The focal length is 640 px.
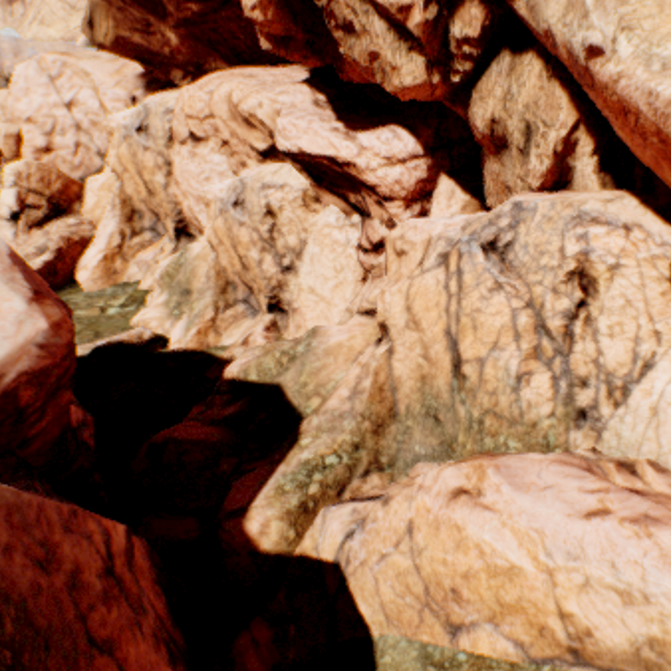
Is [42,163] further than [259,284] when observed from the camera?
Yes

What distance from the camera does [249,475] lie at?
16098 millimetres

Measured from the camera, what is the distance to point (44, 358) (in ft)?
38.2

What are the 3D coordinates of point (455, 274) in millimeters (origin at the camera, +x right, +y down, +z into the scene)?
(2961, -1468, 15001)

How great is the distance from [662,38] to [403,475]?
1108 centimetres

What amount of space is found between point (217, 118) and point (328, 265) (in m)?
8.54

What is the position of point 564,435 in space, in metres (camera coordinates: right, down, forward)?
(4.88, 2.11, 12.93)

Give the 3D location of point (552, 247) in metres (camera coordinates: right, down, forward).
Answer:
(4.85, -1.96, 13.45)

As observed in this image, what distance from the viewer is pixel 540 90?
14938 mm

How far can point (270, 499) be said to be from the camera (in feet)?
48.4

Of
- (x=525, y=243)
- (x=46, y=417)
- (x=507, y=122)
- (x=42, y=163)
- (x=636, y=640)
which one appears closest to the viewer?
(x=636, y=640)

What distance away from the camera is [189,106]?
94.8ft

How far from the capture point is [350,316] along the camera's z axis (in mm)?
21063

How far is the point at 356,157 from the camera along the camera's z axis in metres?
21.2

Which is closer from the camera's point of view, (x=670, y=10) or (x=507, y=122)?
(x=670, y=10)

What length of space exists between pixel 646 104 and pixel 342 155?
12.8 m

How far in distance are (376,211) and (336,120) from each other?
3.47 meters

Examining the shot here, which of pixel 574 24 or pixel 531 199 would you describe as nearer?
pixel 574 24

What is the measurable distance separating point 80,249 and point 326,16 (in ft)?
77.8

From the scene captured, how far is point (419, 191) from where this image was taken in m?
21.7

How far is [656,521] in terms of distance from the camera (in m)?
10.0

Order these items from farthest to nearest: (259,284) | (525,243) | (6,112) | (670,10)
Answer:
1. (6,112)
2. (259,284)
3. (525,243)
4. (670,10)

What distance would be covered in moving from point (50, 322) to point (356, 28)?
434 inches
